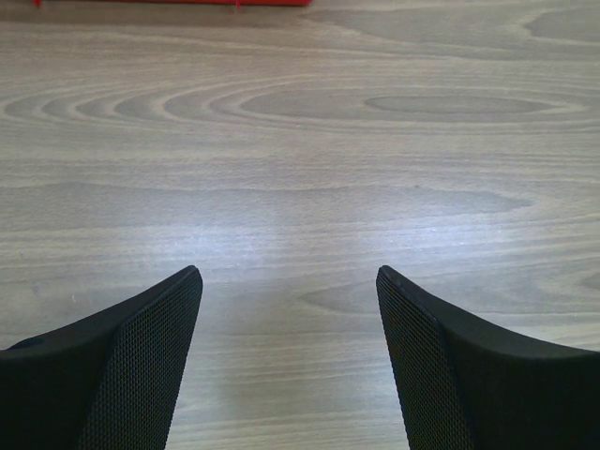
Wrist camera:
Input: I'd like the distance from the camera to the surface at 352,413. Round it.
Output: Around 10 in.
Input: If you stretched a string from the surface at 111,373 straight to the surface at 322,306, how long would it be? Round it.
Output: Around 7 in.
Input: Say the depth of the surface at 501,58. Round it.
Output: Around 12 in.
